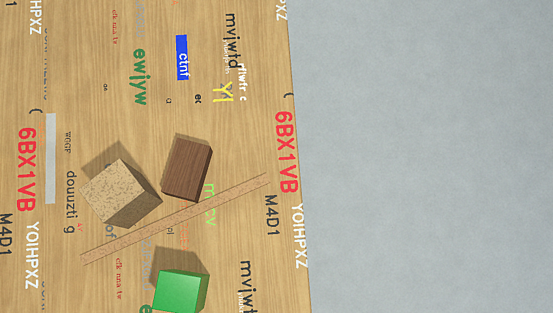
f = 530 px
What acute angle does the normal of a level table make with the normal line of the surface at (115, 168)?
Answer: 0°
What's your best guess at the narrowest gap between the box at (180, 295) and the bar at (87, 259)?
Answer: 5 cm
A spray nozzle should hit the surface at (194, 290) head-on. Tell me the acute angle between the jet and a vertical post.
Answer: 0°
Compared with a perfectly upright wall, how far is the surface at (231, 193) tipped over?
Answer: 89°
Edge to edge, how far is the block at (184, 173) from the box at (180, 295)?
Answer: 9 cm
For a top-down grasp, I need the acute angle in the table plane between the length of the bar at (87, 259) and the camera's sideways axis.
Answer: 24°
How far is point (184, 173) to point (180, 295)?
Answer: 17 cm
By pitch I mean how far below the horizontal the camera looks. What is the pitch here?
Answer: 79°
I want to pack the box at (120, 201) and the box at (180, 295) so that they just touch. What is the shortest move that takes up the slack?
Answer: 8 cm
